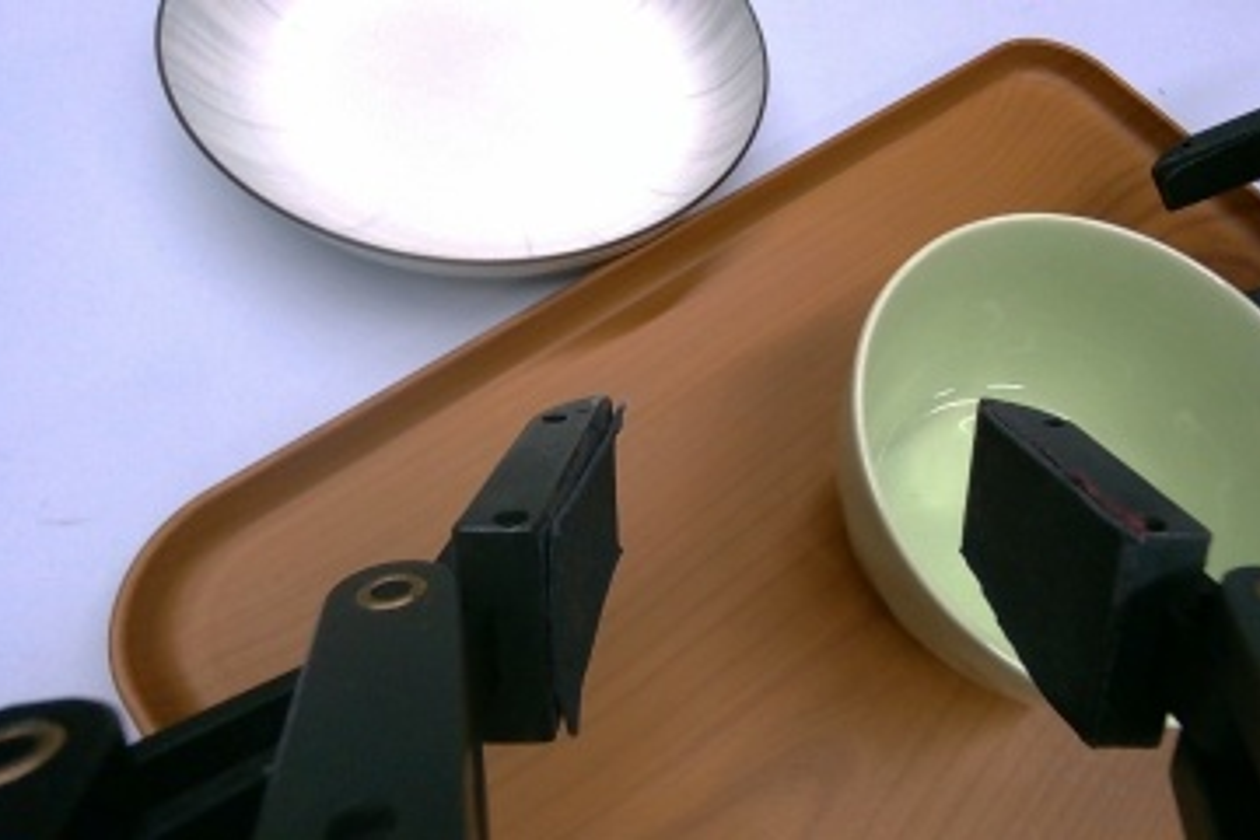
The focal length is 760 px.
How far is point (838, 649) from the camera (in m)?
0.200
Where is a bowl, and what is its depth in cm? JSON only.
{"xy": [1044, 313], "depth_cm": 21.2}
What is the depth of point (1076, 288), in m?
0.205
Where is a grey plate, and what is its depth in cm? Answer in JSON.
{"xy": [488, 134], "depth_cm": 25.1}
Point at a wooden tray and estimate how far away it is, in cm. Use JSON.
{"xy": [785, 726], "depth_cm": 18.9}
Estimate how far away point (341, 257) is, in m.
0.227
